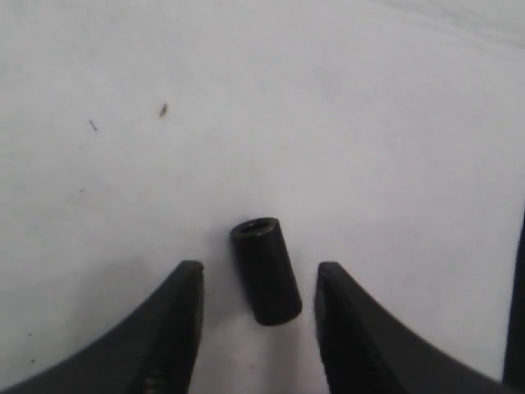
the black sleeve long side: 3.9 centimeters.
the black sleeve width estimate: 2.0 centimeters.
